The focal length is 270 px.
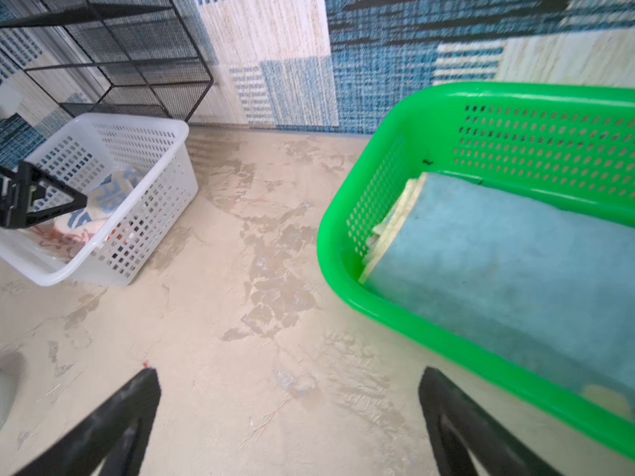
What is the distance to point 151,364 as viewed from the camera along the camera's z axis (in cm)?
30.5

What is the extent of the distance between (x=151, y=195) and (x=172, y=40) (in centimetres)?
29.9

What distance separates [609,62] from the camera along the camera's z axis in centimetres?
31.3

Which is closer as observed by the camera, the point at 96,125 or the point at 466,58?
the point at 466,58

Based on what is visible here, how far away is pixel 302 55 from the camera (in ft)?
1.341

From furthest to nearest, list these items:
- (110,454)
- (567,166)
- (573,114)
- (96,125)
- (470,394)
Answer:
(96,125) > (567,166) > (573,114) > (470,394) > (110,454)

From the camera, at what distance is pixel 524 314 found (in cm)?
22.9

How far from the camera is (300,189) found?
40.7 cm

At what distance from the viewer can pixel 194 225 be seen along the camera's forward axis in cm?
41.1

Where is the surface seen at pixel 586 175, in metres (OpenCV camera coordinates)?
(0.264, -0.059, 0.296)

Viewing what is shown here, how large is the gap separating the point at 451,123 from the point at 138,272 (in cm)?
46.1

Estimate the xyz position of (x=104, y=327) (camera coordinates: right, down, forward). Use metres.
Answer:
(-0.296, 0.117, 0.343)

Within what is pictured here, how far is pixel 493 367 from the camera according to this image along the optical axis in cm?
16.8

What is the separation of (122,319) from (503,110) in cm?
51.5

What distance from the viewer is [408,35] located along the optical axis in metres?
0.348

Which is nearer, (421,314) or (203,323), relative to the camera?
(421,314)

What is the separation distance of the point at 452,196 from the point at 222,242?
0.968 feet

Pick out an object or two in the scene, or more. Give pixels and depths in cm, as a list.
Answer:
- folded teal towel [511,268]: 24.8 cm
- green basket [342,247]: 24.9 cm
